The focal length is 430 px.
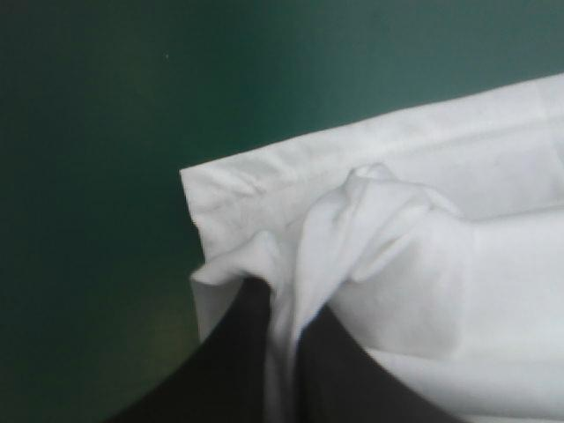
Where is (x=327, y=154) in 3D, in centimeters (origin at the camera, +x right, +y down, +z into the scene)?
(2.3, -1.6, 20.1)

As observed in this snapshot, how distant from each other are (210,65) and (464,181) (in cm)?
13.6

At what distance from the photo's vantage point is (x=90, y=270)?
0.228 meters

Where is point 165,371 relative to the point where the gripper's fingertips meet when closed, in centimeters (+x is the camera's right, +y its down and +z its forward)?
(-5.7, 5.8, 9.6)

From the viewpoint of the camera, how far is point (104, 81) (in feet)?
0.781

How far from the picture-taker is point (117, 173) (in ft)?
0.760

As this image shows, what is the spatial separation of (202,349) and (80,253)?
6.97 inches

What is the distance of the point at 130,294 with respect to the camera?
0.222 meters

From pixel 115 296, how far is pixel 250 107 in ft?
0.387

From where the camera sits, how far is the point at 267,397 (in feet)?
0.324

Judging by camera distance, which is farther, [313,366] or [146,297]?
[146,297]

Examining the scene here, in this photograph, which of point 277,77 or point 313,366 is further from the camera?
point 277,77

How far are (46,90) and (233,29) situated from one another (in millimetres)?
111

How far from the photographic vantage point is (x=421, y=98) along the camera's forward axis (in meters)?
0.203

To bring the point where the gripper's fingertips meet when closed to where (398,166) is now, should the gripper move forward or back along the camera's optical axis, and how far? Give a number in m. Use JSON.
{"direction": "forward", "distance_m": 0.072}

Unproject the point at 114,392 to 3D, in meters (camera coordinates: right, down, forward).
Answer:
(-0.082, 0.101, 0.219)

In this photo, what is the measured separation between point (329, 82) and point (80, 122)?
0.445 feet

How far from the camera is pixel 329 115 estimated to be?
211mm

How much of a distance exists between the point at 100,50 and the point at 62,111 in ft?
0.129

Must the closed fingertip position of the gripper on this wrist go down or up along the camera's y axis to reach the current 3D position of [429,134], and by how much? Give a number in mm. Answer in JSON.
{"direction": "up", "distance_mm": 56}

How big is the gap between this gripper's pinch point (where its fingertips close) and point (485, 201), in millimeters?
107

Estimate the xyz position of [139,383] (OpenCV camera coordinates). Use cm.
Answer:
(-6.8, 9.6, 21.6)

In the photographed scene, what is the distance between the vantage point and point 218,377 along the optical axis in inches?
2.76

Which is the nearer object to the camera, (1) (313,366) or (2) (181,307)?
(1) (313,366)

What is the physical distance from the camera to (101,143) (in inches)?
9.26
